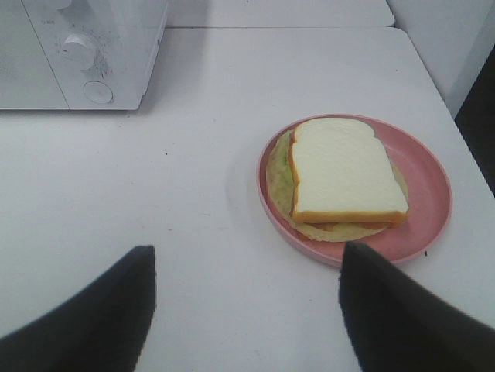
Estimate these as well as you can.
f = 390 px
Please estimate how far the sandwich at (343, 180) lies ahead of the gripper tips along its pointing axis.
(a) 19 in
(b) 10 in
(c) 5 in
b
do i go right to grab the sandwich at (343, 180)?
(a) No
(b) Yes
b
